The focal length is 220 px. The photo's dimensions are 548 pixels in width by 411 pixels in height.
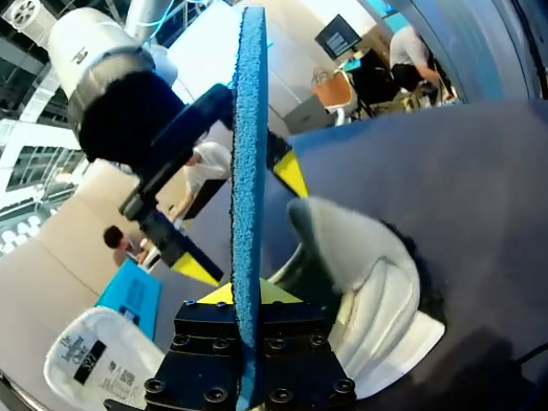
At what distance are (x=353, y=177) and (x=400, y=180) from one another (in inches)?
3.33

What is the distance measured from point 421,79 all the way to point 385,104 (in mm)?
613

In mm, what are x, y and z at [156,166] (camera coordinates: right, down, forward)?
(-89, -29, 150)

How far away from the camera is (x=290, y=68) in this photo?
75.83 inches

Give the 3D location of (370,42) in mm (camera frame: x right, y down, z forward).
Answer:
(1164, -1812, 1843)

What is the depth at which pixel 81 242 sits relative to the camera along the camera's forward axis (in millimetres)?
1751

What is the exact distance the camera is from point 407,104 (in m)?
1.681

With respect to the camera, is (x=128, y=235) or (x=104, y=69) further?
(x=128, y=235)

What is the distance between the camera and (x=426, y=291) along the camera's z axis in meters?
0.128

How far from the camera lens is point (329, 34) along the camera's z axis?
1828 mm

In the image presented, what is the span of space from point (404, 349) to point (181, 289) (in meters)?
0.492

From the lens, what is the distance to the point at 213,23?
131.5 cm

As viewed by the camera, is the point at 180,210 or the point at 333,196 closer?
the point at 333,196

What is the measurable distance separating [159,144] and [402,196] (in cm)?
23.5

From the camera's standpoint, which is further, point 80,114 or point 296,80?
point 296,80

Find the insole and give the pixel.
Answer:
(249, 149)

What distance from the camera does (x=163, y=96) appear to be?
116mm

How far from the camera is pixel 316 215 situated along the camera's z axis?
0.274 ft
